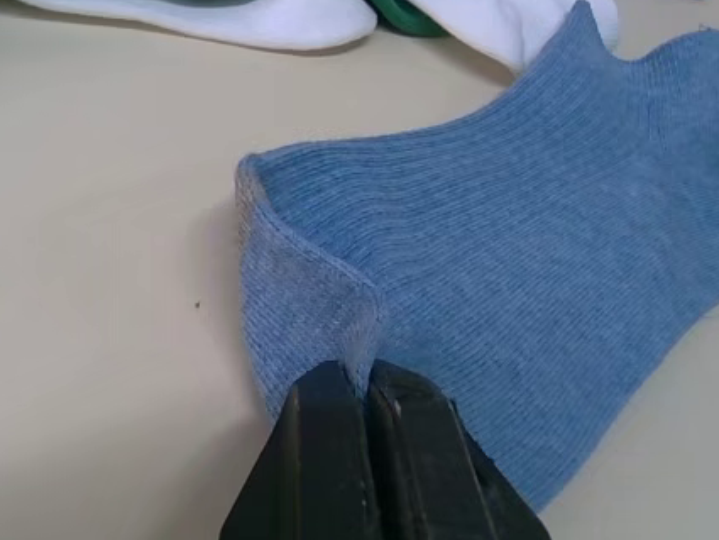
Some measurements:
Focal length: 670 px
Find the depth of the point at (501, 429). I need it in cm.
11.6cm

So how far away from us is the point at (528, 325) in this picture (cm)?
13.2cm

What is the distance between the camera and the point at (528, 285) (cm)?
13.9cm

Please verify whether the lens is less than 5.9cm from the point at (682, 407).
No

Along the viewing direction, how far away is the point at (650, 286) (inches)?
6.2in

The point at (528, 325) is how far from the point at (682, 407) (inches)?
1.6in

